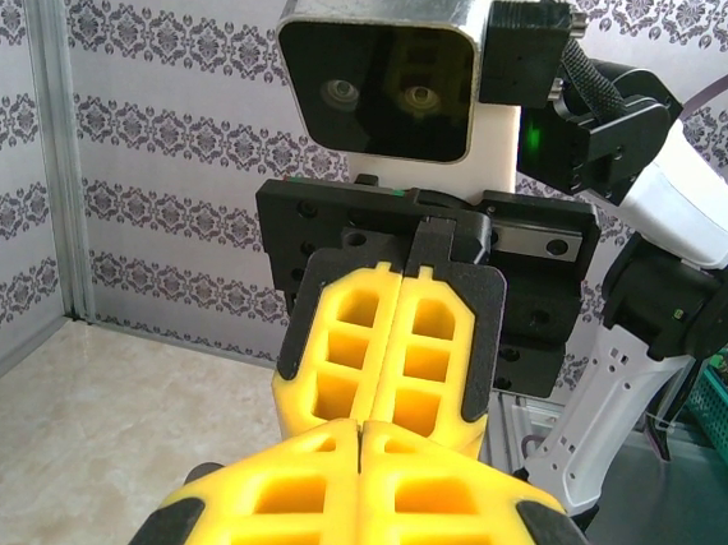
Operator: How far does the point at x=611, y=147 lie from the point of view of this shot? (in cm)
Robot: 22.6
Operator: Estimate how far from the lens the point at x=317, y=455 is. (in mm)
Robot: 77
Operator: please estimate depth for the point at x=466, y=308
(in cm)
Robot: 12.5
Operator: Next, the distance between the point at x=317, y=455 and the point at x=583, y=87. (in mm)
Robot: 214
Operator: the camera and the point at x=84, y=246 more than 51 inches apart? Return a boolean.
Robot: false
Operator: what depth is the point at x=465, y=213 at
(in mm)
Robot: 144
